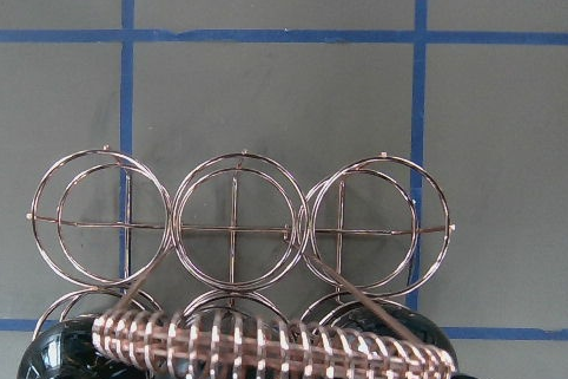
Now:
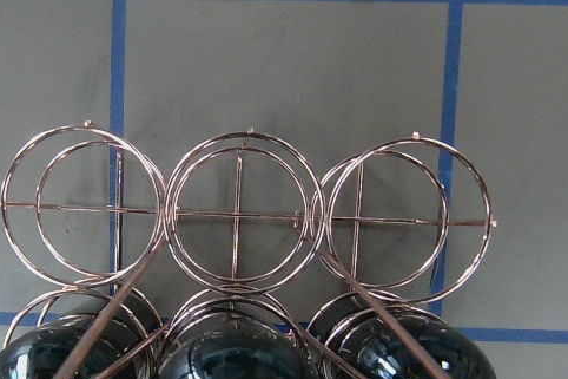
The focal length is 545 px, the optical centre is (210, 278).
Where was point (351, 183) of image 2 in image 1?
[333, 199]
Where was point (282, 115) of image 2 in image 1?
[271, 141]
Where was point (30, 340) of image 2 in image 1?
[57, 330]
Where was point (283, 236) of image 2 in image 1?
[274, 248]
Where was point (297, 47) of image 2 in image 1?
[283, 83]
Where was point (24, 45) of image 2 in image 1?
[44, 83]
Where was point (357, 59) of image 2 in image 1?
[336, 92]
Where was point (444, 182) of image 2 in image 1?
[416, 198]
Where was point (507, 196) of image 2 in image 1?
[470, 209]
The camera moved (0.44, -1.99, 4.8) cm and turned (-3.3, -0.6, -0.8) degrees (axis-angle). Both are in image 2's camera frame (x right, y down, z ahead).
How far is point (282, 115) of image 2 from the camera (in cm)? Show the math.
Match in image 1: (271, 141)
Lens distortion: small
Corrected for the turn = (271, 141) rotated by (3.3, 0.6, 0.8) degrees = (280, 108)
Parallax in y = 108 - 115 = -7 px, too small to triangulate
Depth by eye: about 39.2 cm
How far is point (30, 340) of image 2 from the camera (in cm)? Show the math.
Match in image 1: (57, 330)
Lens distortion: small
Corrected for the turn = (57, 330) rotated by (3.3, 0.6, 0.8) degrees = (63, 296)
Parallax in y = 296 - 340 = -44 px
Pixels from centre = 296 - 278 = 18 px
Depth = (focal length * move down - pixels from centre * move ahead) / parallax = (545 * (-1.99) - 18 * 4.8) / (-44) = (-1084.55 - 86.4) / (-44) = -1170.95 / (-44) = 26.6 cm
